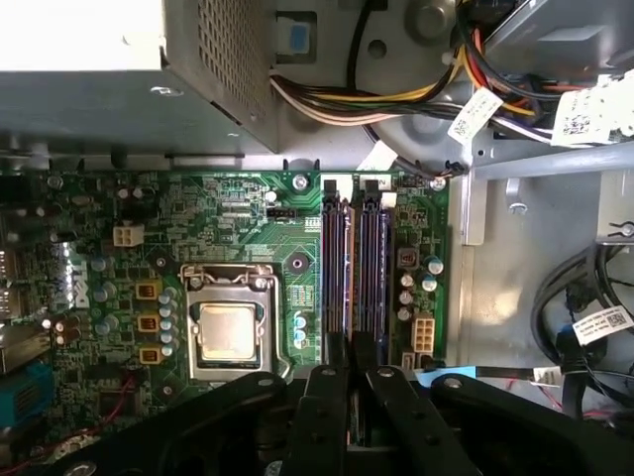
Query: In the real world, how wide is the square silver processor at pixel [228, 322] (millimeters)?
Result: 30 mm
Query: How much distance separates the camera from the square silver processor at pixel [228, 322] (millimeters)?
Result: 213 mm
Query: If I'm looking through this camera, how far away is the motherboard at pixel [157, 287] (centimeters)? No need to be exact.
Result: 21 cm
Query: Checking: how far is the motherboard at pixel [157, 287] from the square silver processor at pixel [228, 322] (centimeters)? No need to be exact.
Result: 4 cm
